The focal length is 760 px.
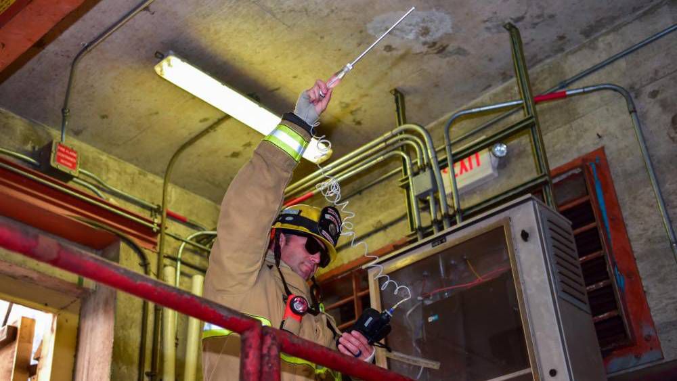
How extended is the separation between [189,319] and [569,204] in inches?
122

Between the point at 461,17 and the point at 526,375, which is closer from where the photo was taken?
the point at 526,375

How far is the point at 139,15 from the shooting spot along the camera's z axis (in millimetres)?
5273

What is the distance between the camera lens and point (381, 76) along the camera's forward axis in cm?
604

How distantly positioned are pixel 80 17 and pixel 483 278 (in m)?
3.23

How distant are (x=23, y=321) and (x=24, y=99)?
1713 millimetres

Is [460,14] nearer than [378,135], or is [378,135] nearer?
[460,14]

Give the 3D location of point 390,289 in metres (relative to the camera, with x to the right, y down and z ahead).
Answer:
(0.35, 0.65, 5.04)

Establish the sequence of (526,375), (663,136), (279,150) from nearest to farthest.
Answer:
1. (279,150)
2. (526,375)
3. (663,136)

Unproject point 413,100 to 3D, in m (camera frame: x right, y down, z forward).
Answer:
(0.63, -0.75, 6.33)

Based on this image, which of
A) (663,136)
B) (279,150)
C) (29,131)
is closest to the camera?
(279,150)

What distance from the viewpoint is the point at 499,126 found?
6.12m

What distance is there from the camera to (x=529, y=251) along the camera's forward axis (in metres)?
4.25

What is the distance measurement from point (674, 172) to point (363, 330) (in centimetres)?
255

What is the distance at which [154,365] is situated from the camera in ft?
19.2

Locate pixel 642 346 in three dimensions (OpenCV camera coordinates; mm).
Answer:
(1851, 953, 4648)

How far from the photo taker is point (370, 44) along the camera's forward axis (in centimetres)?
570

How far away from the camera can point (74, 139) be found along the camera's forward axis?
6.41m

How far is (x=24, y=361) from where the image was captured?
18.5ft

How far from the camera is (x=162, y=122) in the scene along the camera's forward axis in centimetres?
632

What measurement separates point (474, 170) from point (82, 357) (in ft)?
10.8

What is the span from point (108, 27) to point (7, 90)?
1.09 m

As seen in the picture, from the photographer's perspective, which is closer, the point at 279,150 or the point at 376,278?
the point at 279,150
